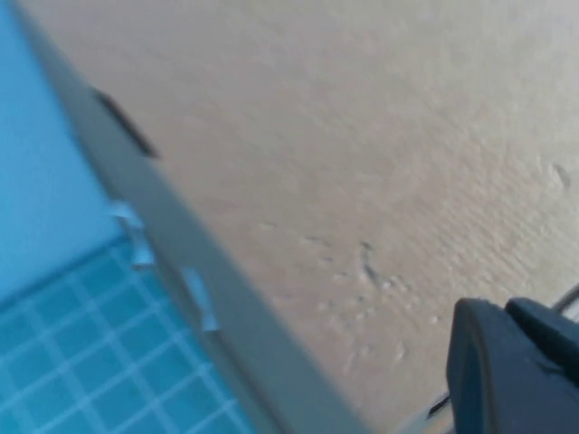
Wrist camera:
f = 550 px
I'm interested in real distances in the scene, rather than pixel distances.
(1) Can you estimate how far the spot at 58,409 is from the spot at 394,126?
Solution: Close to 38.7 centimeters.
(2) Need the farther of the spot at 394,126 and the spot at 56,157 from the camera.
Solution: Looks like the spot at 56,157.
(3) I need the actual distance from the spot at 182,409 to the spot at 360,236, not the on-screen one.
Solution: The distance is about 31.8 centimeters.
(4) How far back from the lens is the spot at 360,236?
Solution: About 21.0 centimeters.
